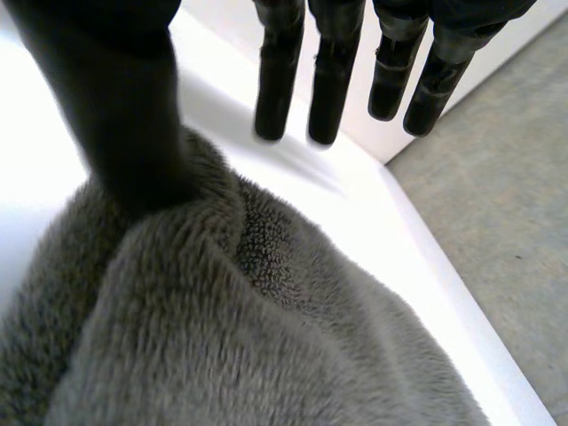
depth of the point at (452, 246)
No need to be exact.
Looks like 0.68 m.
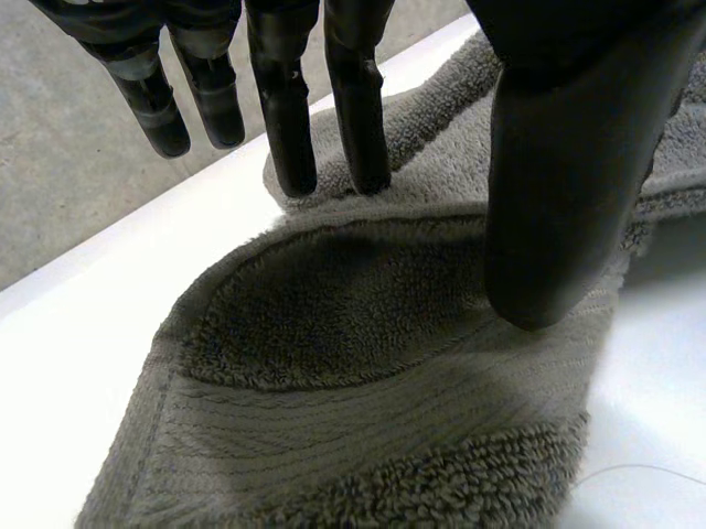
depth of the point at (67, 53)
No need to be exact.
Looks like 0.52 m.
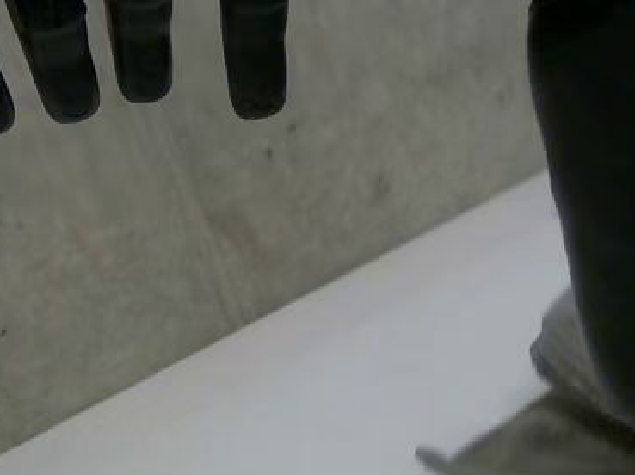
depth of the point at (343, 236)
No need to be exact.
Looks like 0.75 m.
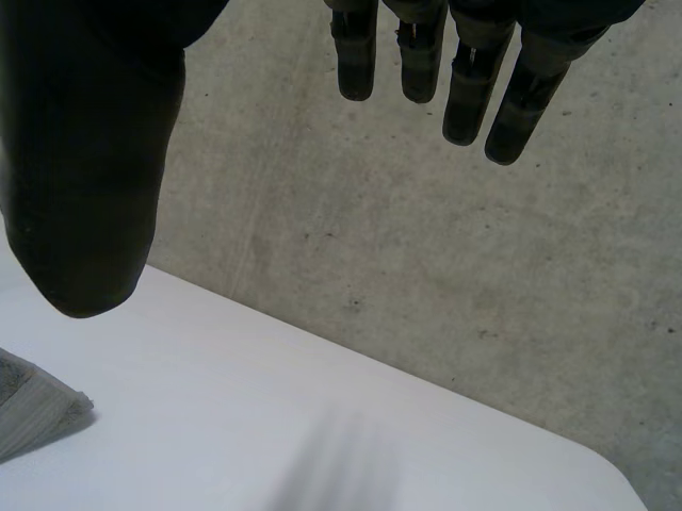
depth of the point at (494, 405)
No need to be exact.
Looks like 0.65 m.
